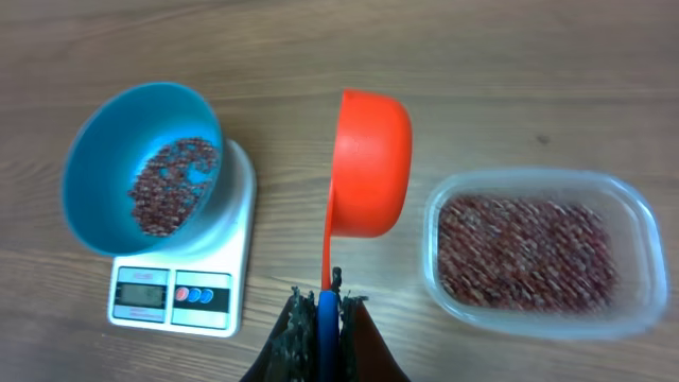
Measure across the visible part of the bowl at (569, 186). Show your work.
Physical span: about 12.3 cm
Opposite edges: (545, 169), (545, 337)
Apparent span = 337 - 169 = 168 px
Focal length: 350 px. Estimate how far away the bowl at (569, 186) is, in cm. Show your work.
Depth = focal length * physical span / apparent span = 350 * 12.3 / 168 = 25.6 cm
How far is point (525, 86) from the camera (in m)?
0.364
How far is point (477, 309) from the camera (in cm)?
27.0
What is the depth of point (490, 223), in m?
0.288
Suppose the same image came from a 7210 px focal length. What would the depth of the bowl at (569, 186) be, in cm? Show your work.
Depth = focal length * physical span / apparent span = 7210 * 12.3 / 168 = 527.9 cm
